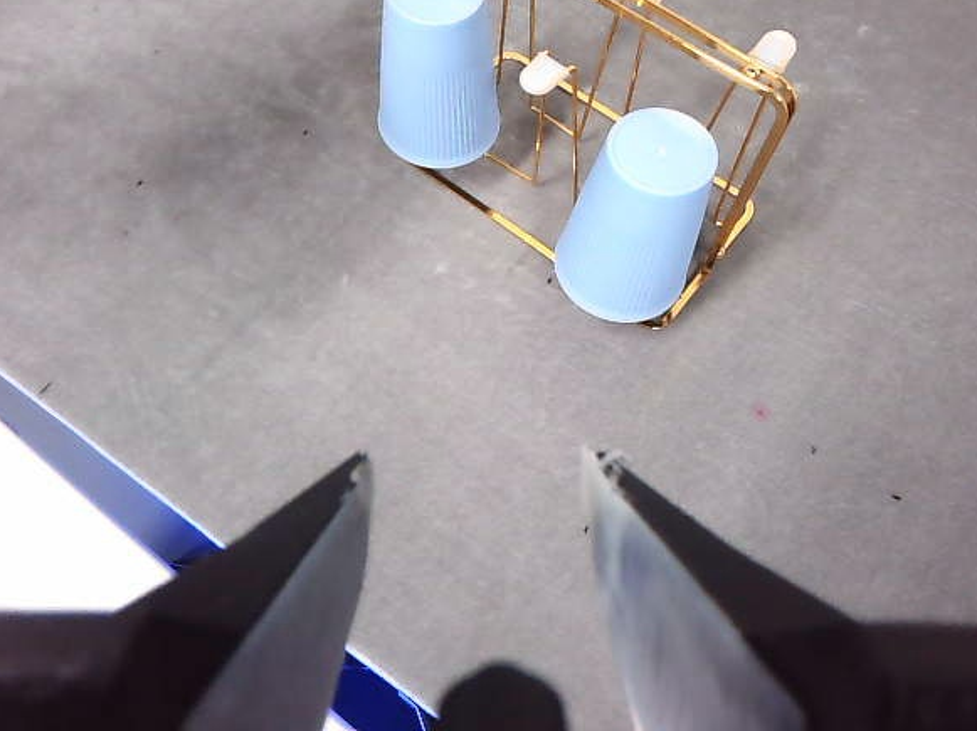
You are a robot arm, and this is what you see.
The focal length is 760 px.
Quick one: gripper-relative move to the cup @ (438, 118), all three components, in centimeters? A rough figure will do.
left by 3 centimeters, up by 2 centimeters, forward by 35 centimeters
